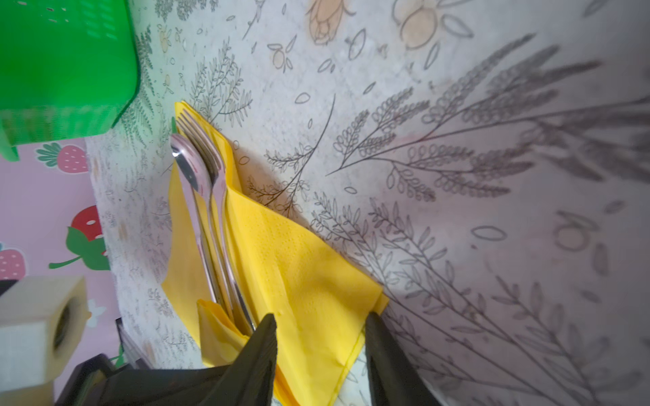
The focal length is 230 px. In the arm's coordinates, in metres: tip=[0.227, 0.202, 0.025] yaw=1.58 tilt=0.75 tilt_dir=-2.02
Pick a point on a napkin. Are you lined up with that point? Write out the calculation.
Napkin: pixel (299, 282)
Spot straight below the gripper: (337, 311)
Offset right in the image ~ -0.023 m
Offset up in the image ~ 0.006 m
Image right, in the arm's axes = (cos(yaw), sin(yaw)) = (cos(1.58), sin(1.58)) = (-0.009, 1.000)
Image up, in the arm's axes = (-sin(yaw), cos(yaw)) = (-1.000, -0.009)
Move = offset right * image right + offset up * image up = -0.023 * (-0.009, 1.000) + 0.006 * (-1.000, -0.009) = (-0.006, -0.023) m
Goal = tip + move = (0.227, 0.202) + (-0.006, -0.023) = (0.221, 0.179) m
Length of the move = sqrt((-0.006)**2 + (-0.023)**2) = 0.024 m
Lined up (within 0.02 m)? 0.024 >= 0.02, so no
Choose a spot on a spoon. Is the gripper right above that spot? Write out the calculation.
Spoon: pixel (195, 179)
Spot straight below the gripper: (337, 311)
Offset right in the image ~ -0.116 m
Offset up in the image ~ 0.051 m
Image right, in the arm's axes = (cos(yaw), sin(yaw)) = (cos(1.58), sin(1.58)) = (-0.009, 1.000)
Image up, in the arm's axes = (-sin(yaw), cos(yaw)) = (-1.000, -0.009)
Move = offset right * image right + offset up * image up = -0.116 * (-0.009, 1.000) + 0.051 * (-1.000, -0.009) = (-0.050, -0.116) m
Goal = tip + move = (0.227, 0.202) + (-0.050, -0.116) = (0.177, 0.086) m
Length of the move = sqrt((-0.050)**2 + (-0.116)**2) = 0.126 m
Lined up (within 0.02 m)? 0.126 >= 0.02, so no
